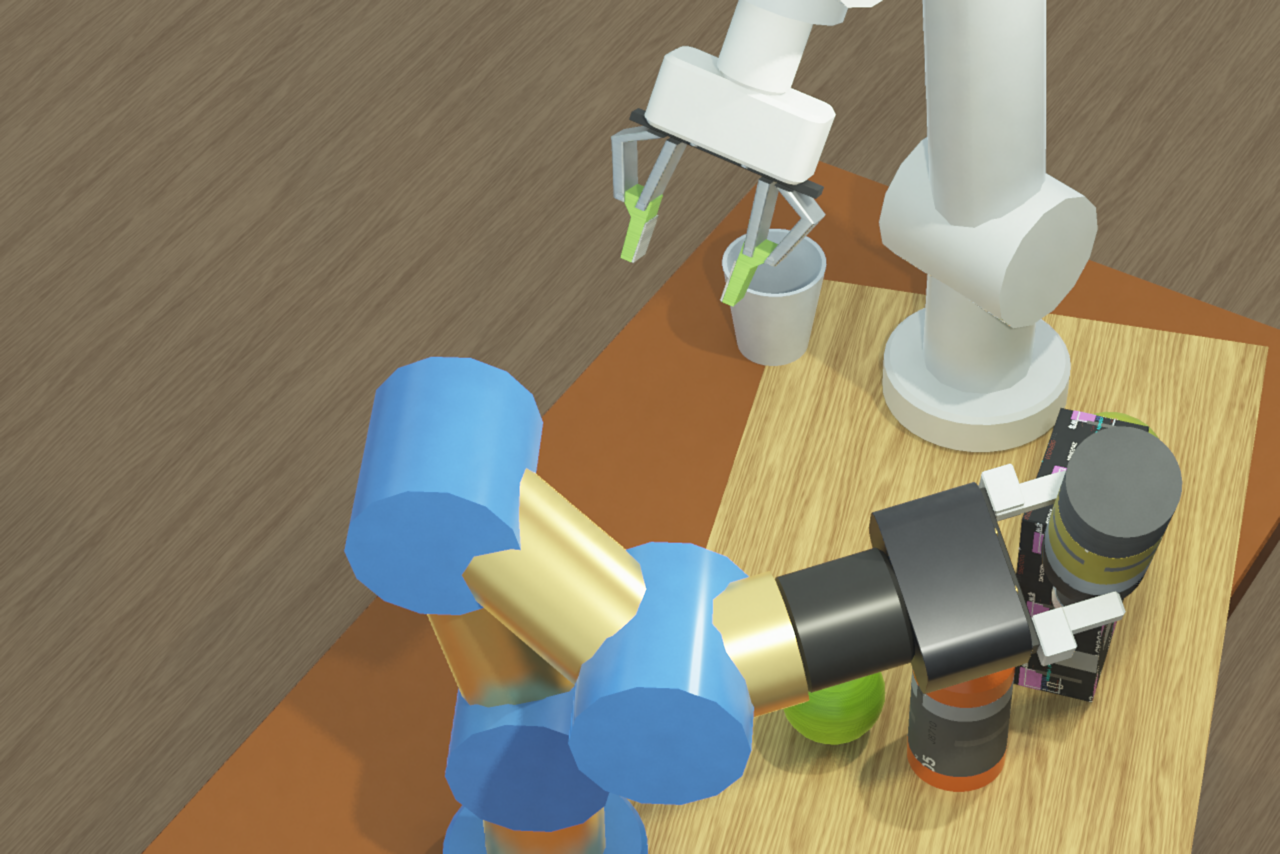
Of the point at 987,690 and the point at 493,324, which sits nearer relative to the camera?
the point at 987,690

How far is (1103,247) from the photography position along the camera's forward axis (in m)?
3.793

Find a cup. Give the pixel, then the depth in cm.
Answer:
(778,302), 222.9 cm

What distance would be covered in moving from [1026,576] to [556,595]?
0.439 meters

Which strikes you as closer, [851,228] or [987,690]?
[987,690]

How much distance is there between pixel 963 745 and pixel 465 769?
349 millimetres

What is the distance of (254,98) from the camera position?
4036 mm

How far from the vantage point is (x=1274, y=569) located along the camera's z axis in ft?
11.141

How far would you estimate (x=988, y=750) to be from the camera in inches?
77.52

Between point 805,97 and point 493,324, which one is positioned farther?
point 493,324

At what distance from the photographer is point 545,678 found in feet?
5.804

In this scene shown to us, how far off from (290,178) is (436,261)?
0.254m

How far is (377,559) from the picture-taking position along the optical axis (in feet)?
5.493

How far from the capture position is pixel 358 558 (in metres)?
1.675

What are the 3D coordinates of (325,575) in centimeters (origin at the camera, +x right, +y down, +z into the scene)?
(-34.9, 16.5, 341.2)

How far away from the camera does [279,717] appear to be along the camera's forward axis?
2.046m

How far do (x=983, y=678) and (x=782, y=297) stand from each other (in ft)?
1.337

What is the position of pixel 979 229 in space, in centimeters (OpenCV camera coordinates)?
(23.1, -13.5, 209.9)
